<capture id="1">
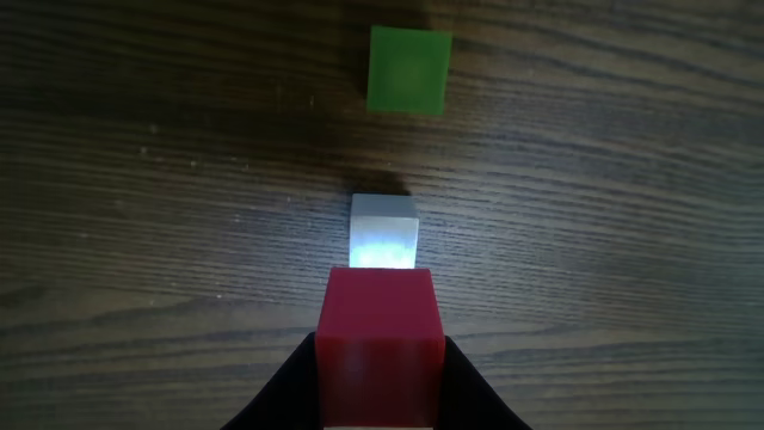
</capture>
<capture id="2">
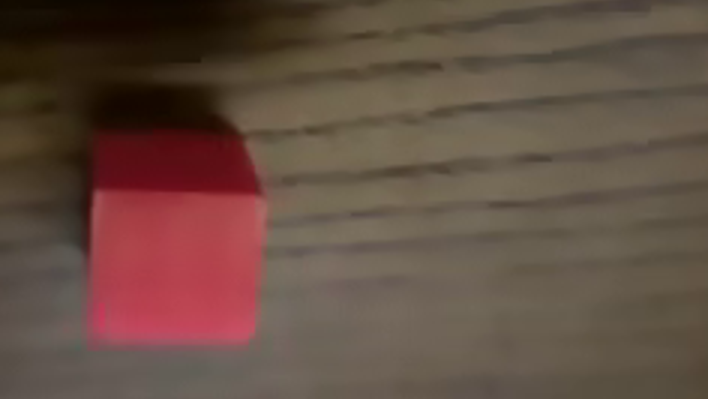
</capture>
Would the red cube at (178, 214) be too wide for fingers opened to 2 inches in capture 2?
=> No.
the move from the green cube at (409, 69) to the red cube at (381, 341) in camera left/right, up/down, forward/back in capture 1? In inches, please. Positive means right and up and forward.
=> -0.4, -2.8, -1.8
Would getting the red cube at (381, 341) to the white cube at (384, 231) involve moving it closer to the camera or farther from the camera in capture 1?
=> farther
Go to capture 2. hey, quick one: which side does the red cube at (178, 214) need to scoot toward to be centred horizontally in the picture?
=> right
